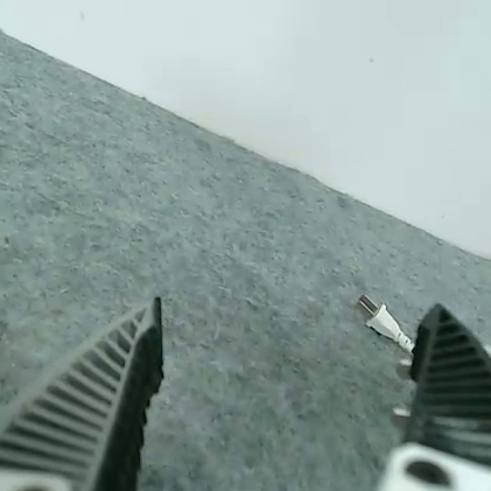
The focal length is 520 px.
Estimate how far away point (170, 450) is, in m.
0.233
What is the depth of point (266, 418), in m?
0.277
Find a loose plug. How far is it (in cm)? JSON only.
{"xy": [381, 321], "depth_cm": 41.2}
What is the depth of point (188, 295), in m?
0.311
